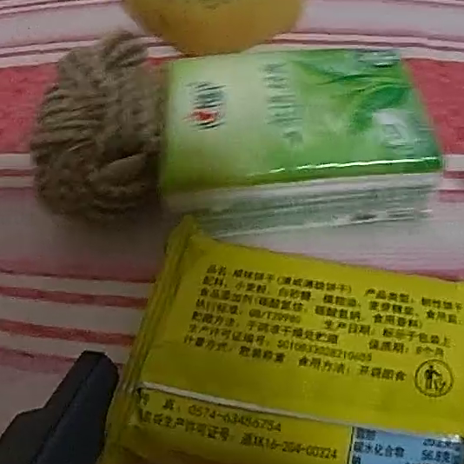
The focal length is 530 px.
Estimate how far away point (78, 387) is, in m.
0.09
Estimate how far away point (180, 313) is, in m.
0.11
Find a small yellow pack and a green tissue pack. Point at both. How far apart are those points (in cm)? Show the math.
Small yellow pack: pixel (271, 367), depth ≈ 10.2 cm
Green tissue pack: pixel (276, 136), depth ≈ 13.6 cm
Offset across the image ≈ 5.0 cm
Depth offset = 13.6 − 10.2 = 3.4 cm
Straight-line distance = √(offset across the image² + depth offset²) = √(5.0² + 3.4²) = 6.0 cm
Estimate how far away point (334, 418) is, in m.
0.10
